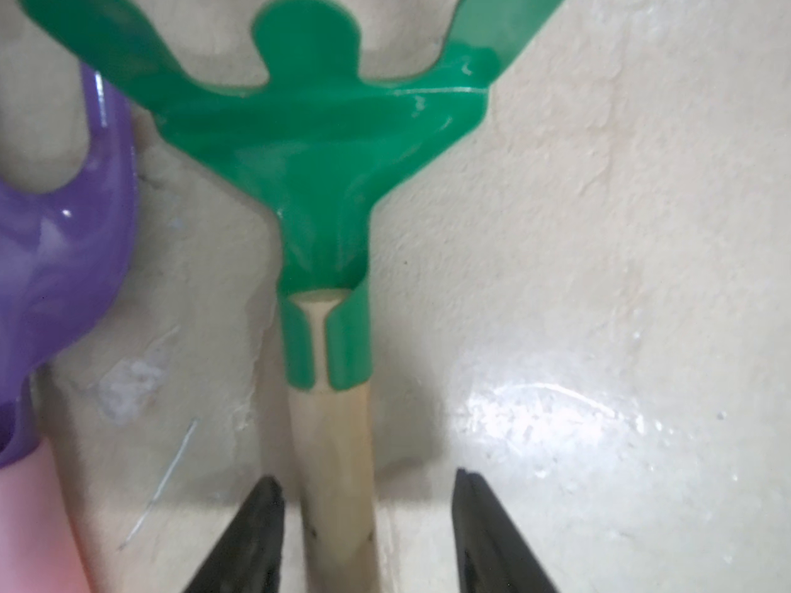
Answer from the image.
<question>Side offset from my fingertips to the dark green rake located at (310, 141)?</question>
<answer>1.3 centimeters to the left</answer>
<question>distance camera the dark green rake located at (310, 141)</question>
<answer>approximately 8.5 centimeters</answer>
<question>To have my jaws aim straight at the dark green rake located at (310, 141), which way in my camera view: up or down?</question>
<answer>up</answer>
